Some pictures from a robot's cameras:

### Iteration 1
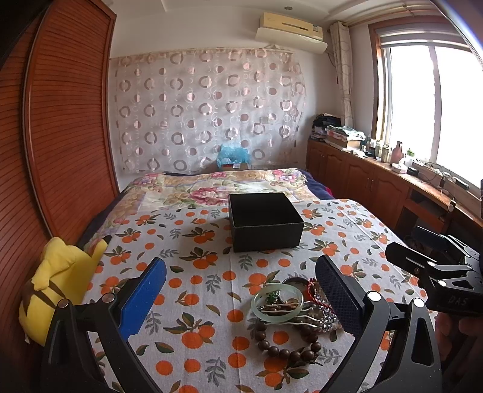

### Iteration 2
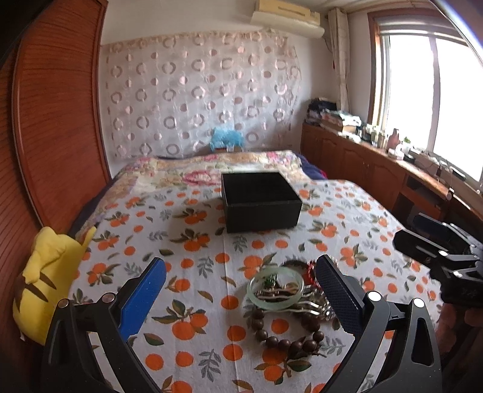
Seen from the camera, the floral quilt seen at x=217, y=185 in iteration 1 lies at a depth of 1347 millimeters.
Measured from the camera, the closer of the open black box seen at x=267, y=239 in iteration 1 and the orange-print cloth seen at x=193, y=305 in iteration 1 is the orange-print cloth.
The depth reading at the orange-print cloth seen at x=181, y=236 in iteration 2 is 323 millimeters.
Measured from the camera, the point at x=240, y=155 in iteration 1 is 2081 millimeters away.
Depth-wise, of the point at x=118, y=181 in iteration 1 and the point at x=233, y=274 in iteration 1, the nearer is the point at x=233, y=274 in iteration 1.
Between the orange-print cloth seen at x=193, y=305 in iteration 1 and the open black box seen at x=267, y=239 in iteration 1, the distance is 168 millimeters.
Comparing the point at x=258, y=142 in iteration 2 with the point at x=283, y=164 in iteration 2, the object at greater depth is the point at x=258, y=142 in iteration 2.
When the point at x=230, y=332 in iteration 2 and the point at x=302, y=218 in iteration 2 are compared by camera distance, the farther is the point at x=302, y=218 in iteration 2.
